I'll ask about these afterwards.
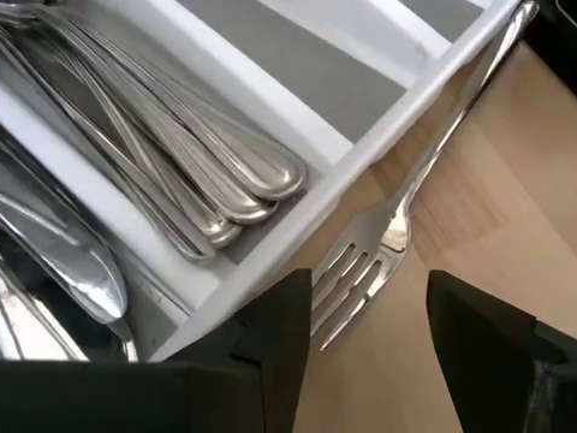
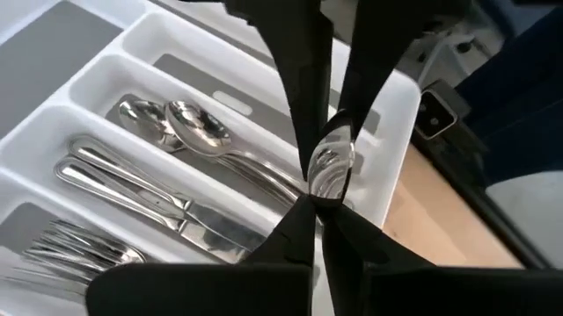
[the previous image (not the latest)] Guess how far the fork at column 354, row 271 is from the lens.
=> 121 mm
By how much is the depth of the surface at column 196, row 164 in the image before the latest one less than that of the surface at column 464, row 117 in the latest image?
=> 150 mm
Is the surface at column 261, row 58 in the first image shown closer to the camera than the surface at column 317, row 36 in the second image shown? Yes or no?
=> no
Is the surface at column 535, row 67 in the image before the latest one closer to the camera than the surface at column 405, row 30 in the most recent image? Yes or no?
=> no
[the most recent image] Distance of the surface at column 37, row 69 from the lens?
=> 262 mm
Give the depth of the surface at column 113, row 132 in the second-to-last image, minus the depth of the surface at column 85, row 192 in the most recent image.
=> -97 mm
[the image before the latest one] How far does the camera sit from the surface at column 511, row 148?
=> 137 mm
